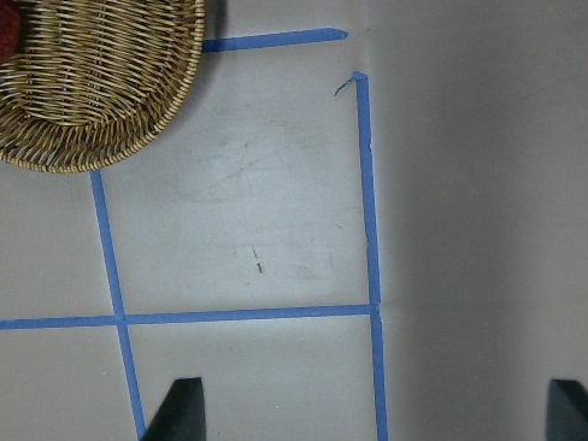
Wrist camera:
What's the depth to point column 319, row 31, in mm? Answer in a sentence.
The camera sees point column 319, row 31 at a depth of 444 millimetres.

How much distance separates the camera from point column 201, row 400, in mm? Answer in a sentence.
The range from the camera to point column 201, row 400 is 144 millimetres.

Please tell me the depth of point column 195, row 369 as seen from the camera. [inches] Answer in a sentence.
Point column 195, row 369 lies at roughly 21.4 inches from the camera.

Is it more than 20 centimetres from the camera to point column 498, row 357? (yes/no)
yes

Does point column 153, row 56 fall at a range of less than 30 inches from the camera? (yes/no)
yes

